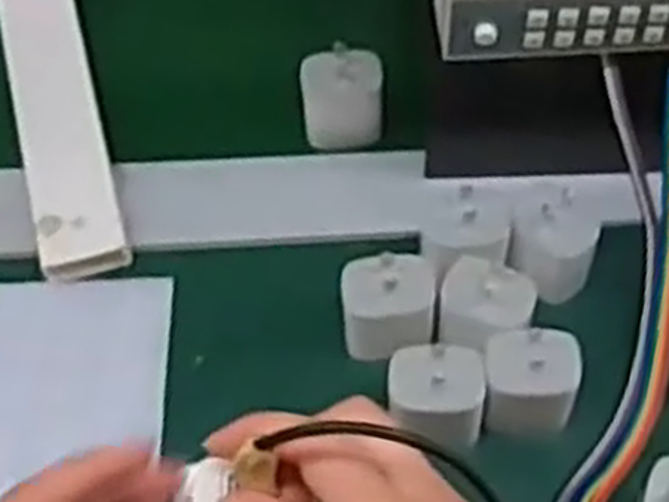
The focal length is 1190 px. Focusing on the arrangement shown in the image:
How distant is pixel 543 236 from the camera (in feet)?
1.75

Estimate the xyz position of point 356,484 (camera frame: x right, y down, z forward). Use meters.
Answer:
(0.008, 0.079, 0.417)

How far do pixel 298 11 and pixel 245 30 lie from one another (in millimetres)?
41

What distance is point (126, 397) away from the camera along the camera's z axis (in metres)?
0.56

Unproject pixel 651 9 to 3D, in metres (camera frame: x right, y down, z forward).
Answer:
(0.132, -0.100, 0.478)

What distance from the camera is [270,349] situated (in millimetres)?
572

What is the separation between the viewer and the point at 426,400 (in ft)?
1.62

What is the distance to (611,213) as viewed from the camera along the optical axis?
0.54 m

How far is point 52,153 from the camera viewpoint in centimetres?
59.6

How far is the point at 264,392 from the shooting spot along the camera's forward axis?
0.56m

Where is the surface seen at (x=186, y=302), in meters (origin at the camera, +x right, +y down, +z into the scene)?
(-0.069, 0.023, 0.578)

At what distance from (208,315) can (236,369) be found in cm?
3.0

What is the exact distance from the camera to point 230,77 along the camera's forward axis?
865 mm

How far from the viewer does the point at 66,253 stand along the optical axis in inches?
22.72
